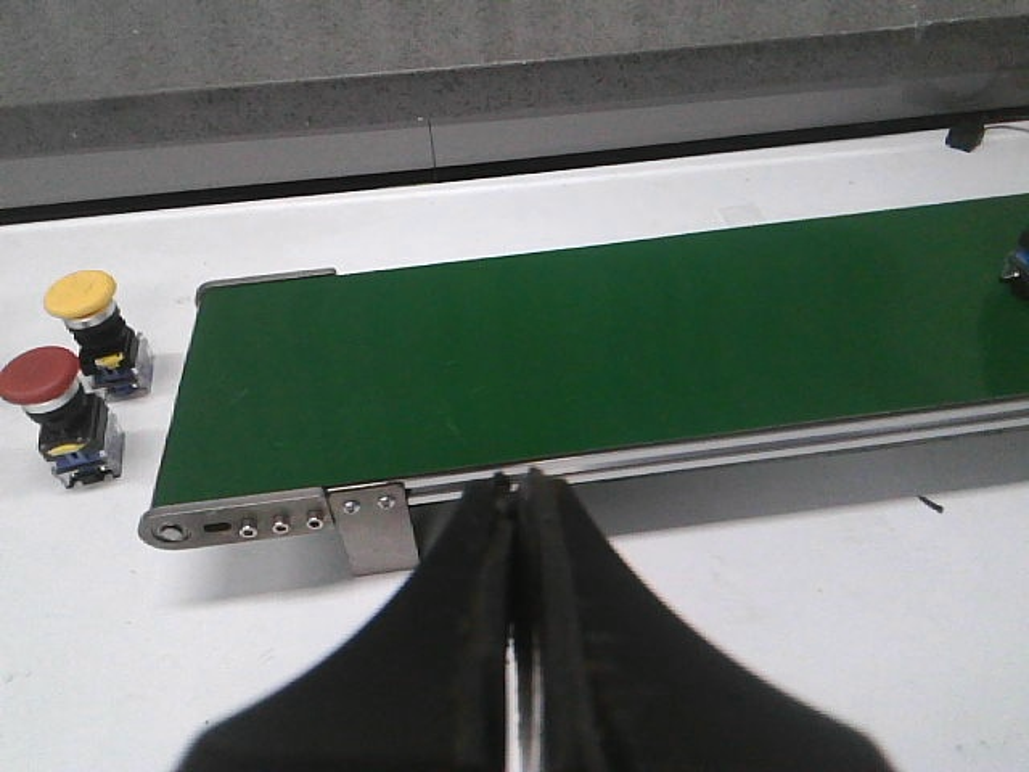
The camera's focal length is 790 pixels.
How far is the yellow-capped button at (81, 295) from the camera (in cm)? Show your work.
Actual size ≈ 3.7 cm
Endpoints: (45, 295), (113, 295)
Size in the image = 113 - 45 = 68 px
Depth = focal length * actual size / size in the image = 790 * 3.7 / 68 = 43.0 cm
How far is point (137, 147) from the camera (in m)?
0.59
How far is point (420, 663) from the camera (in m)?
0.07
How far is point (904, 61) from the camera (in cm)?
61.7
